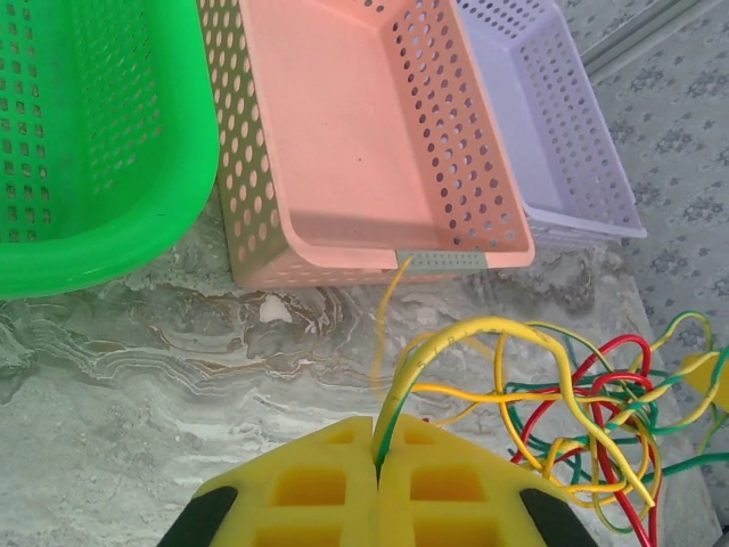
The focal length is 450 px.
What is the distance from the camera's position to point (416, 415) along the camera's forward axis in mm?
318

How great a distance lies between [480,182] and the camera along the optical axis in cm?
36.1

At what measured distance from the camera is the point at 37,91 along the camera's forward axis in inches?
9.02

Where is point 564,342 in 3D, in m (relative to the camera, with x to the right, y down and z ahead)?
(0.206, 0.072, 0.471)

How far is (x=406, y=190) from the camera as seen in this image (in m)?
0.39

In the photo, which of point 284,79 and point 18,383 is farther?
point 284,79

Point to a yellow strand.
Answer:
[478, 326]

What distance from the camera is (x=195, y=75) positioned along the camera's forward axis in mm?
179

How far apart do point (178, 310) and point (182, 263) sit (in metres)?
0.03

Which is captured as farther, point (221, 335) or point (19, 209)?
point (221, 335)

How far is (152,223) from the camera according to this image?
150 millimetres

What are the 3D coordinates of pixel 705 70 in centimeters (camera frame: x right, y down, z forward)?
(49.4, -30.0, 65.0)

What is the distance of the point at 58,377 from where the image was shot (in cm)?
19.9

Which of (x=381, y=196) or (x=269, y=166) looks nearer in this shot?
(x=269, y=166)

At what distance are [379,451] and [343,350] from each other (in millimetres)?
227

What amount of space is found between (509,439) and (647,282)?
1.566ft

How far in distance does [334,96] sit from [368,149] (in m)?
0.05

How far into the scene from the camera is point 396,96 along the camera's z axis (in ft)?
1.40
